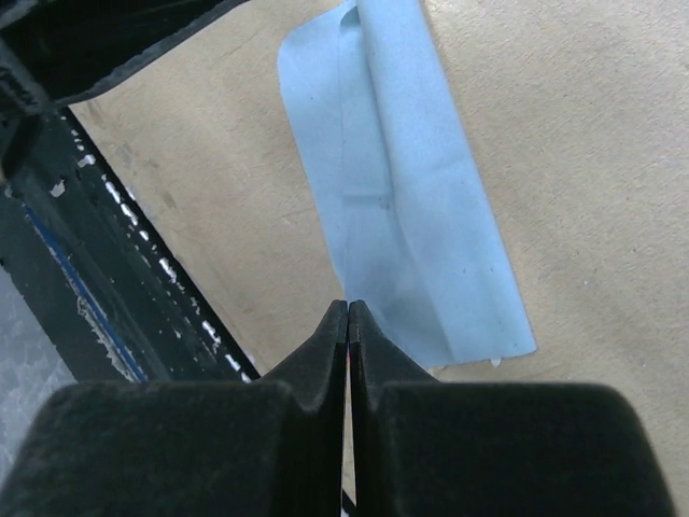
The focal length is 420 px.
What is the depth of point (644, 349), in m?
0.132
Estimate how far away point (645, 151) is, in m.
0.123
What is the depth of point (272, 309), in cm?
19.1
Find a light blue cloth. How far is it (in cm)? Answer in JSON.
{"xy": [417, 250], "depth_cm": 15.6}
